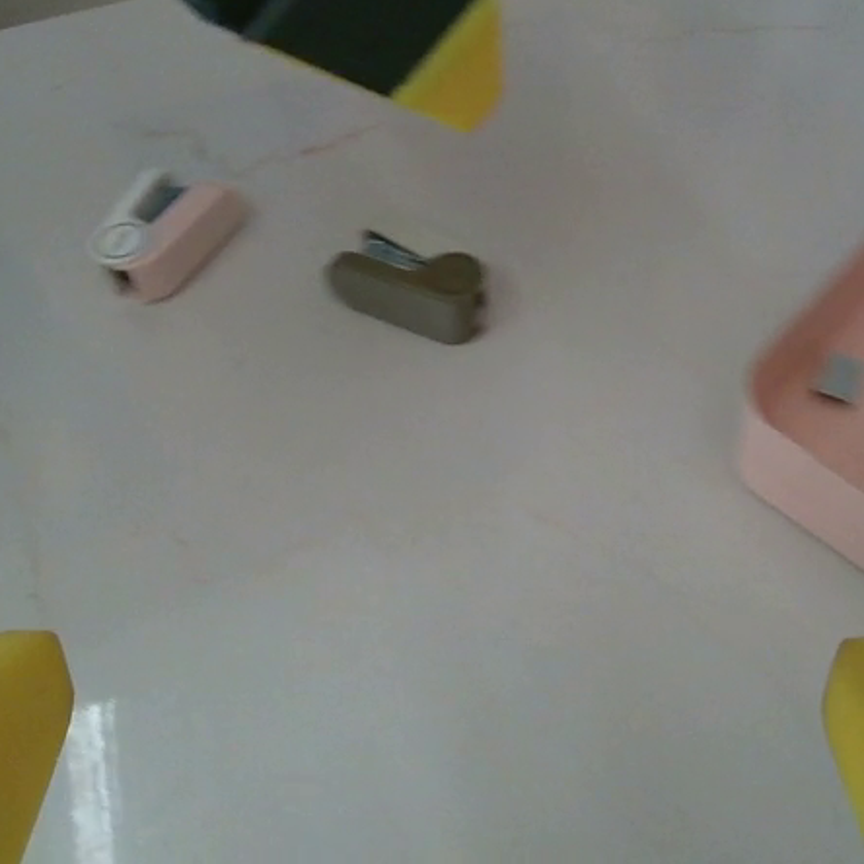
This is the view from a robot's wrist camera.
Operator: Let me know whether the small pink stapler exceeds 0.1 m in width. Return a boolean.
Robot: False
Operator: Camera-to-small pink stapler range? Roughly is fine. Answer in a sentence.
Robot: The distance from the camera to the small pink stapler is 0.32 m.
